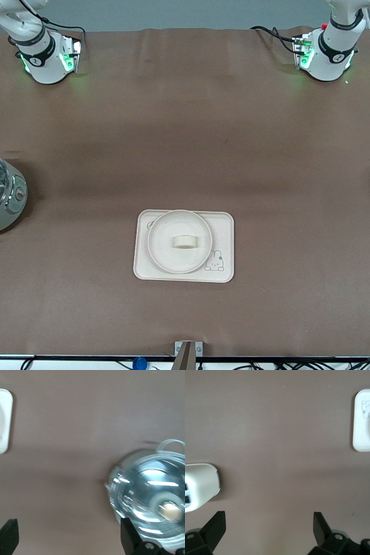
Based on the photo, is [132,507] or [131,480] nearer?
[132,507]

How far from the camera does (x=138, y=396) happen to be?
52.9 centimetres

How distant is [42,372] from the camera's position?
542 millimetres

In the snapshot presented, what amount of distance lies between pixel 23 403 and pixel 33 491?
30.4 cm

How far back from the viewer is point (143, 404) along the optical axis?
20.91 inches

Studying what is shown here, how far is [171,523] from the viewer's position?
50.1 centimetres

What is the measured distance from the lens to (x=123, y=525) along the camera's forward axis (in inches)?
5.46

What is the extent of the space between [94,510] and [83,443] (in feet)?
0.74

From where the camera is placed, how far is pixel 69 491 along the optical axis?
58.9cm

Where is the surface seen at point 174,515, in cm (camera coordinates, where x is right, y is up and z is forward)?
(17.6, -11.3, 38.6)

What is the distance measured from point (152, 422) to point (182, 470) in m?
0.17

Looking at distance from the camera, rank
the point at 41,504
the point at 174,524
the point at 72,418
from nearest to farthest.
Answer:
the point at 174,524
the point at 72,418
the point at 41,504

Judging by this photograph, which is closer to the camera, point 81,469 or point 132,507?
point 132,507

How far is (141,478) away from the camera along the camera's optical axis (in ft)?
1.78

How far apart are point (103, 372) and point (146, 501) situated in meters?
0.41

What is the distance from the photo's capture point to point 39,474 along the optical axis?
590mm

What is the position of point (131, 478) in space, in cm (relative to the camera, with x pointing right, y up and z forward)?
(11.6, -4.9, 52.9)

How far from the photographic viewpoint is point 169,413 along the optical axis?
529 mm

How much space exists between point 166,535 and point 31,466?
461mm

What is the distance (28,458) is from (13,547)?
483 millimetres

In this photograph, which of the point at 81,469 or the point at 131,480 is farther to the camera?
the point at 81,469

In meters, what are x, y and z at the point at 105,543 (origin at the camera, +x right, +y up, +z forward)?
(0.044, -0.276, 0.603)

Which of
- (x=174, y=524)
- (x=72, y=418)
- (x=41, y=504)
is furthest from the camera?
(x=41, y=504)
